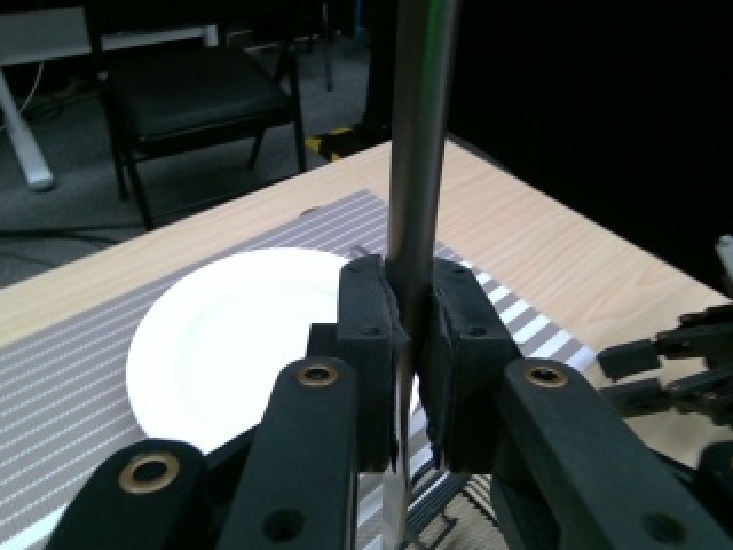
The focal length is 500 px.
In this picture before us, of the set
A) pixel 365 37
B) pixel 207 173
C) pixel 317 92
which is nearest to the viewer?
pixel 207 173

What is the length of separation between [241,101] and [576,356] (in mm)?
979

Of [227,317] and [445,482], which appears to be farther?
[227,317]

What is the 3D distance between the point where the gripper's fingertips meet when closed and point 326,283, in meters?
0.31

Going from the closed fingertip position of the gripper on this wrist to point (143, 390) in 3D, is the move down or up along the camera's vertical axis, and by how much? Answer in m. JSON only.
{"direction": "down", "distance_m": 0.069}

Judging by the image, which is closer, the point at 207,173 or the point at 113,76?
the point at 113,76

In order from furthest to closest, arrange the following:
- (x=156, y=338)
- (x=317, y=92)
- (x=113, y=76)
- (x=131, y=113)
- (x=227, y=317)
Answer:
(x=317, y=92)
(x=113, y=76)
(x=131, y=113)
(x=227, y=317)
(x=156, y=338)

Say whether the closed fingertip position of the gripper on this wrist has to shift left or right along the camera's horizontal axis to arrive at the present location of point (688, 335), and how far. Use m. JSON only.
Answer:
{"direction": "right", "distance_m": 0.214}

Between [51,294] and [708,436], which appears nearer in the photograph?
[708,436]

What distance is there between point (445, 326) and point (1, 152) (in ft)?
6.71

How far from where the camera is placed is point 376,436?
0.08 meters

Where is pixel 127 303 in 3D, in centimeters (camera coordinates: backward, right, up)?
(-42.1, -20.4, -2.4)

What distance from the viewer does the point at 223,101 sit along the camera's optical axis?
1134mm

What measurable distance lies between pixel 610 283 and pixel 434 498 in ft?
0.96

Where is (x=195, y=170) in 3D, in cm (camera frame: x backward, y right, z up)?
(-164.0, -56.6, 34.5)

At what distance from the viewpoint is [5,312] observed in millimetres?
404

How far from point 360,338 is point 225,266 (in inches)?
14.12

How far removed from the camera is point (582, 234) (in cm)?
54.6

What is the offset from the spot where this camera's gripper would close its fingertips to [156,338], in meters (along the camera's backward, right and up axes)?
(-0.245, -0.160, -0.038)

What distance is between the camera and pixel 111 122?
3.608 feet

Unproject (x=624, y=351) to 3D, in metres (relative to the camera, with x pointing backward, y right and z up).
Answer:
(-0.365, 0.189, -0.056)

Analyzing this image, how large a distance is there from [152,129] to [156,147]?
0.04 m

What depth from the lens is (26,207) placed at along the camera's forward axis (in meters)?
1.45

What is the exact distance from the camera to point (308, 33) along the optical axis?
245.4 cm

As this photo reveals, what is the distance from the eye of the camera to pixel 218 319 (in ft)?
1.29

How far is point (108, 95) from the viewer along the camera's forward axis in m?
1.06

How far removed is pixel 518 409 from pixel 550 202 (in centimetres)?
56.2
